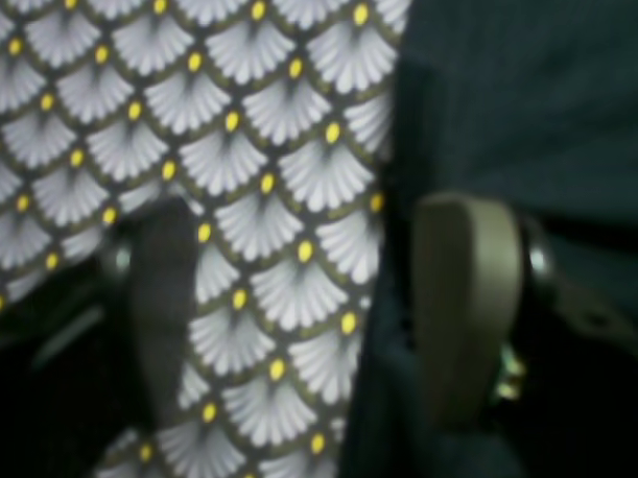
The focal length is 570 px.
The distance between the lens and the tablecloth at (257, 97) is 20.0 centimeters.
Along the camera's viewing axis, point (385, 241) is 18.4 centimeters out.
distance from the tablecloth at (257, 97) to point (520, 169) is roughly 9.1 centimeters
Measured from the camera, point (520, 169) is 17.5 centimeters away.
